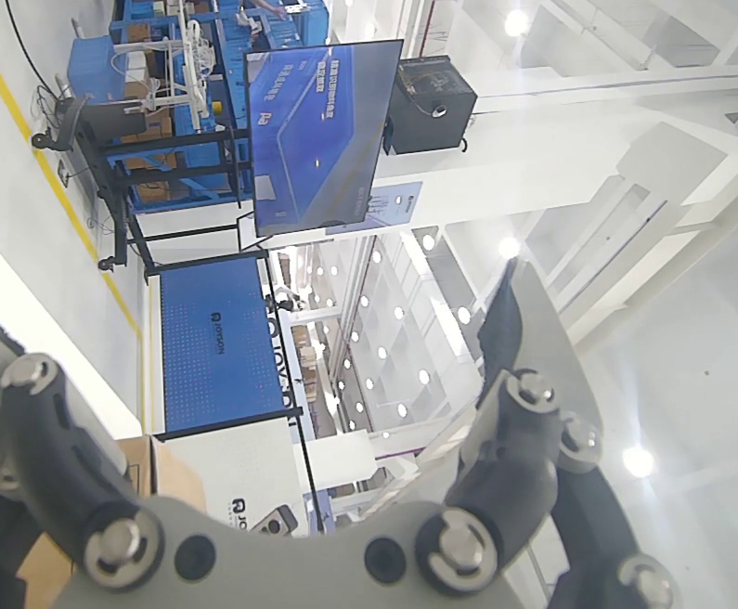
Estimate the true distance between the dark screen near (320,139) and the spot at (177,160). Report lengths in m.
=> 0.96
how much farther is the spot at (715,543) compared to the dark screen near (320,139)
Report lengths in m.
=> 2.53
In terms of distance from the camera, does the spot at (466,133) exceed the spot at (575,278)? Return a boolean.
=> False
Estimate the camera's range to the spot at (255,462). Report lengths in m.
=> 3.14
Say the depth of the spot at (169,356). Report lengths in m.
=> 3.39
